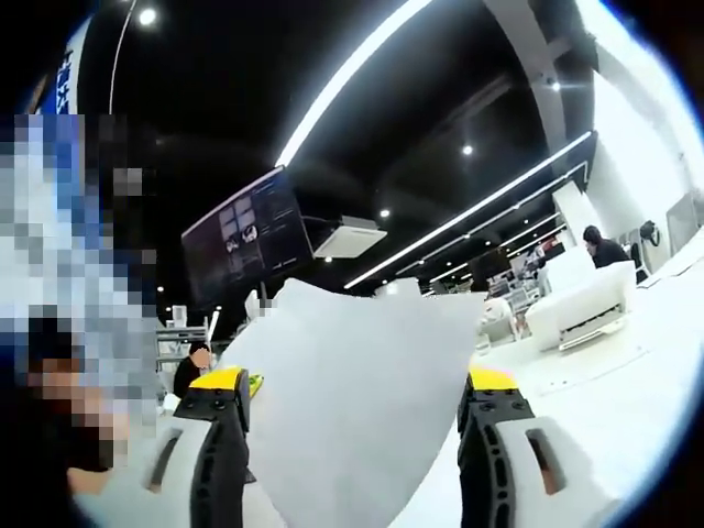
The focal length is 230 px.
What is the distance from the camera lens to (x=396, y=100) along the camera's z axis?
6.023ft

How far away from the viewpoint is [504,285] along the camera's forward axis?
2531 mm

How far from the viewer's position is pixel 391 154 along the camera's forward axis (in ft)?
8.251

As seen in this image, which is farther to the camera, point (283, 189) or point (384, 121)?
point (384, 121)

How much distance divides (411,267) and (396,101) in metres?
4.483

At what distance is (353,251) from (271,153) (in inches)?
82.87

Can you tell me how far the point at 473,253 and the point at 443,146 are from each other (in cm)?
376.4

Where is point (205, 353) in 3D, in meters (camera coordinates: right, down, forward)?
(-1.546, 0.906, 1.946)

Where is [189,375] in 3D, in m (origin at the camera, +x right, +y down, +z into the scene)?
(-1.630, 1.085, 1.702)

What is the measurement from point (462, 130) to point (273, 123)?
2172 millimetres

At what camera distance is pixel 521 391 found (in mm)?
354

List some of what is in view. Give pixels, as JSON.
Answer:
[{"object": "papers", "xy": [353, 407]}]

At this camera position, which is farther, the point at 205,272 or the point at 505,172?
the point at 505,172

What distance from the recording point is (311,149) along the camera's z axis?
2.209 meters

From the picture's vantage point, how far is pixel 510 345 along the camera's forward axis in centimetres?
77.2

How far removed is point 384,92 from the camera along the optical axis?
1.740 m

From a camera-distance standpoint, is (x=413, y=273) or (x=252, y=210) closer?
(x=252, y=210)

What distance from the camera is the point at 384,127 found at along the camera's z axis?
2134mm
